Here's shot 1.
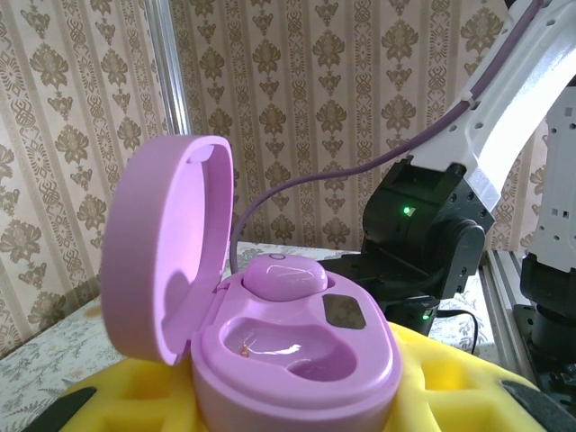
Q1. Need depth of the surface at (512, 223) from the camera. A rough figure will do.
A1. 71 centimeters.

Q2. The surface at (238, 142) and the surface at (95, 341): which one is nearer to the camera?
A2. The surface at (95, 341).

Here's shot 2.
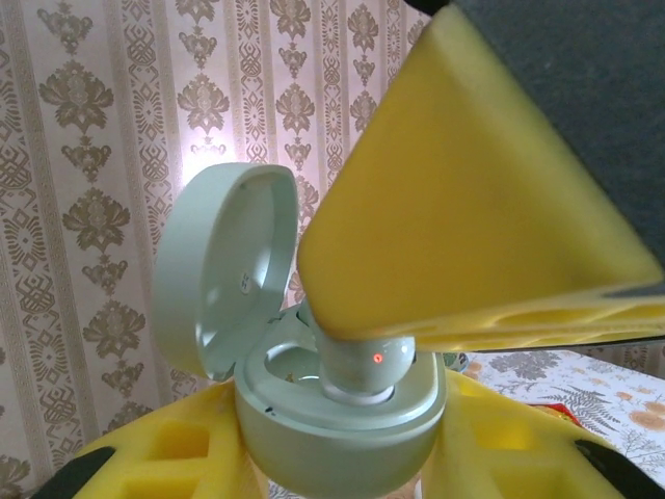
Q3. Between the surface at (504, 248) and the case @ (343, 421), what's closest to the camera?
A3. The surface at (504, 248).

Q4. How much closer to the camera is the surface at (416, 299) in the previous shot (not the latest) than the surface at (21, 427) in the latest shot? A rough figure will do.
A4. 20 centimeters.

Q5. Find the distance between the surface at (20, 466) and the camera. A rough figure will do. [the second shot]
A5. 45 centimeters.

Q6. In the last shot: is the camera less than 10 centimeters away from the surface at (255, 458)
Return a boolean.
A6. True

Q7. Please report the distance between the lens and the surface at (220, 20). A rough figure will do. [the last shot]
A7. 52 centimeters.

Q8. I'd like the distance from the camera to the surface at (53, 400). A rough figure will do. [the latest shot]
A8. 46 centimeters.

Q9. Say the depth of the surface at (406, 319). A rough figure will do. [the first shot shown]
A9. 25 centimeters.

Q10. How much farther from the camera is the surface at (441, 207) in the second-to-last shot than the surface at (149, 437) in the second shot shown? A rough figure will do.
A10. 17 centimeters.

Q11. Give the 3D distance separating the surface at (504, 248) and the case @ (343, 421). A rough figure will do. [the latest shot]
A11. 4 centimeters.

